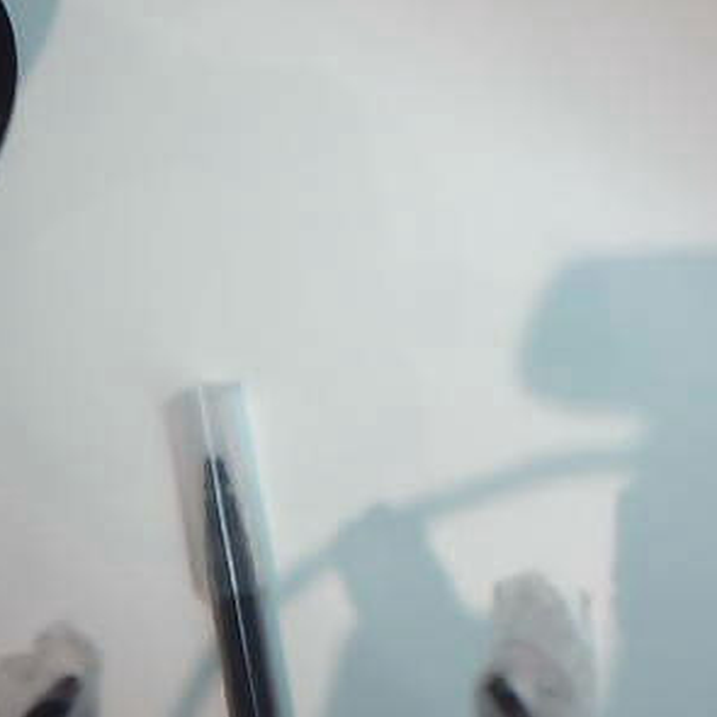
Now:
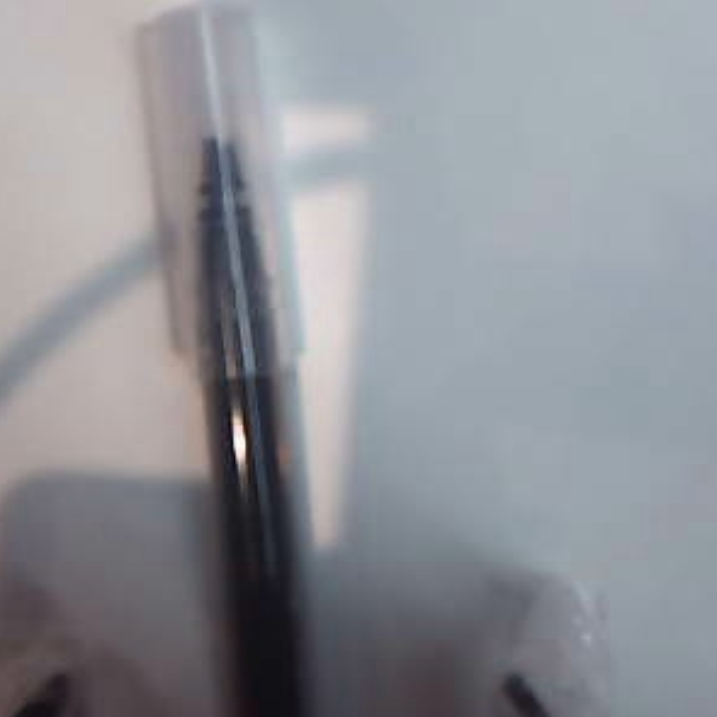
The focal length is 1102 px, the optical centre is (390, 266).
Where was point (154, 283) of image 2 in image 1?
[200, 621]
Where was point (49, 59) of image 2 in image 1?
[156, 471]
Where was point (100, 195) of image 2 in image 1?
[175, 560]
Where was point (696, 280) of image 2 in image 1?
[537, 649]
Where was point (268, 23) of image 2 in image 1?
[289, 459]
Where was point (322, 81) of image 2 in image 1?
[317, 498]
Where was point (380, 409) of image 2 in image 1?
out of view
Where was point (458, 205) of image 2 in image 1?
[392, 585]
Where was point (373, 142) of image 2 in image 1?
[344, 539]
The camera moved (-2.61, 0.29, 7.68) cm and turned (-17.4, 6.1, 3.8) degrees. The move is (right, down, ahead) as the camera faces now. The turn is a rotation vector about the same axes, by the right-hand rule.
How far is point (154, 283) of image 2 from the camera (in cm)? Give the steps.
Match in image 1: (200, 621)
Lens distortion: small
Corrected for the turn = (200, 621) rotated by (17.4, -6.1, -3.8) degrees = (101, 294)
Disparity in x = 101 - 154 = -53 px
Pixels from centre = 101 - 390 = -289 px
Depth = (focal length * move right - pixels from centre * move ahead) / disparity = (1102 * (-2.61) - (-289) * 7.68) / (-53) = (-2876.22 - (-2219.52)) / (-53) = -656.7 / (-53) = 12.4 cm
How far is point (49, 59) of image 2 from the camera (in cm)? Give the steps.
Match in image 1: (156, 471)
Lens distortion: small
Corrected for the turn = (156, 471) rotated by (17.4, -6.1, -3.8) degrees = (36, 154)
Disparity in y = 154 - 59 = 95 px
Pixels from centre = 154 - 266 = -112 px
Depth = (focal length * move down - pixels from centre * move ahead) / disparity = (1102 * 0.29 - (-112) * 7.68) / 95 = (319.58 - (-860.16)) / 95 = 1179.74 / 95 = 12.4 cm
